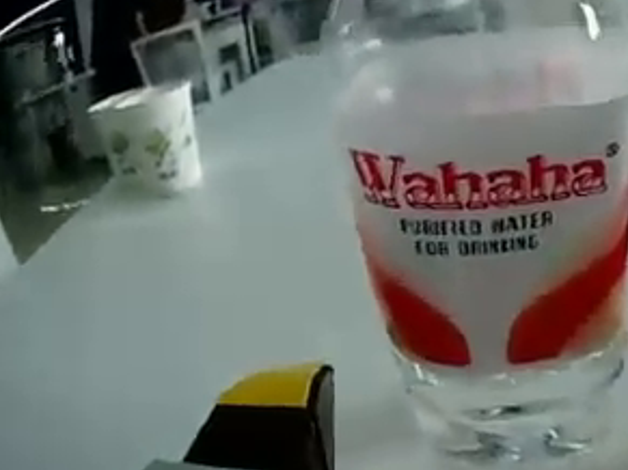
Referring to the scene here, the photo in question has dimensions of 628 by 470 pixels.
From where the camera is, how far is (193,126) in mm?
391

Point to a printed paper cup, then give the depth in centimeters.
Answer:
(145, 136), 36.4 centimeters

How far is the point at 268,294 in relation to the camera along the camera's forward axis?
232 mm

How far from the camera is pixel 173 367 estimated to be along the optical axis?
202 mm

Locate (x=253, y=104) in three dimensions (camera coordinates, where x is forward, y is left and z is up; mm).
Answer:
(619, 92, 173)

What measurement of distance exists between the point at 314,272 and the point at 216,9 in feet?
11.366

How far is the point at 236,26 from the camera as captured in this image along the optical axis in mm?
3193

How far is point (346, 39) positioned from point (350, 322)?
0.492ft

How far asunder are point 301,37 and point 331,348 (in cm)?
252.7

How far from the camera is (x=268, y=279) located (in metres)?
0.243

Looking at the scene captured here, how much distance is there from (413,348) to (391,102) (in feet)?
0.151

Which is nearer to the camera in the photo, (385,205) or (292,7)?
(385,205)

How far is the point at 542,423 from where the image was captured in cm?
8.4

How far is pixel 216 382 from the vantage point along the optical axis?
0.187 metres

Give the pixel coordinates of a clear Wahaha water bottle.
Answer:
(497, 141)

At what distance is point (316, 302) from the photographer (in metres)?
0.215

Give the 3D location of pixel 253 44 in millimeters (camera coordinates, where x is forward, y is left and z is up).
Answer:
(3186, 529, 1343)

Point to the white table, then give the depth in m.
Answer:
(134,335), 0.230 m

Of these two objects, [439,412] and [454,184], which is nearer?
[454,184]

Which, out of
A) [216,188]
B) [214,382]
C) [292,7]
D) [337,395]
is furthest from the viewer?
[292,7]
